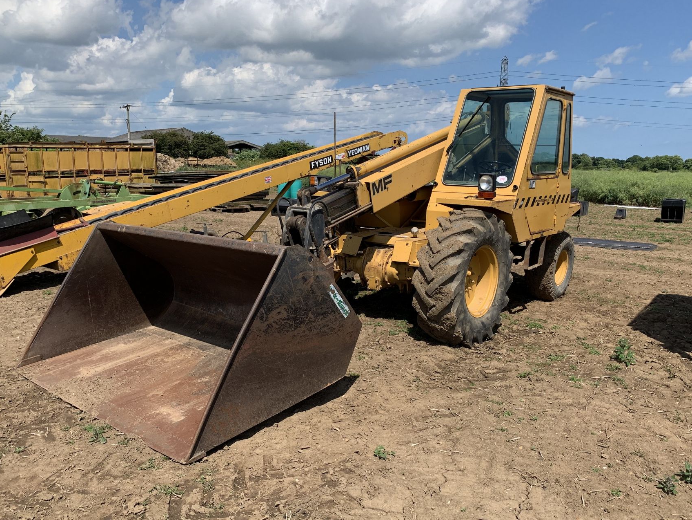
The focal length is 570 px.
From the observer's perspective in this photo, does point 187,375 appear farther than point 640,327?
No

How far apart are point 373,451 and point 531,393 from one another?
65.8 inches

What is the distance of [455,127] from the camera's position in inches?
254

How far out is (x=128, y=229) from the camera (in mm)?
4909

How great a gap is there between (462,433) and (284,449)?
124 centimetres

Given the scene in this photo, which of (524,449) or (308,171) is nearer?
(524,449)

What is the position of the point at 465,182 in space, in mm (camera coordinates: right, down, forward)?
(1306, -842, 6239)

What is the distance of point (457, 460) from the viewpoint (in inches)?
140

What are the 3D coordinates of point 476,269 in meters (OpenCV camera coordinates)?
(1.38, 0.10, 6.00)

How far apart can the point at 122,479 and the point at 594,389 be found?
145 inches

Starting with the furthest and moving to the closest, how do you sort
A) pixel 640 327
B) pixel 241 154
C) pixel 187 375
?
pixel 241 154
pixel 640 327
pixel 187 375

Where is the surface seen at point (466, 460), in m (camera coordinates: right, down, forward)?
(0.76, 1.26, 3.56)

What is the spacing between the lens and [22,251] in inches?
284

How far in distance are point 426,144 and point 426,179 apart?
0.61 m

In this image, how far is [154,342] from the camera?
5.07 meters

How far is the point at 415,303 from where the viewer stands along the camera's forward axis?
532 cm

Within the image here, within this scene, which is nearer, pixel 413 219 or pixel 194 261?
pixel 194 261

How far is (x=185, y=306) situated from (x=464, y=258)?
2670 millimetres

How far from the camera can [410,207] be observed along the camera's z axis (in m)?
7.05

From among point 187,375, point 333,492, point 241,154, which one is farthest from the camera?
point 241,154

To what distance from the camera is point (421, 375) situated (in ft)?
16.2

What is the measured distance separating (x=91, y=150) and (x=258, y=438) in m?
20.5

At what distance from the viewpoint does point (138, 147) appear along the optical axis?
872 inches
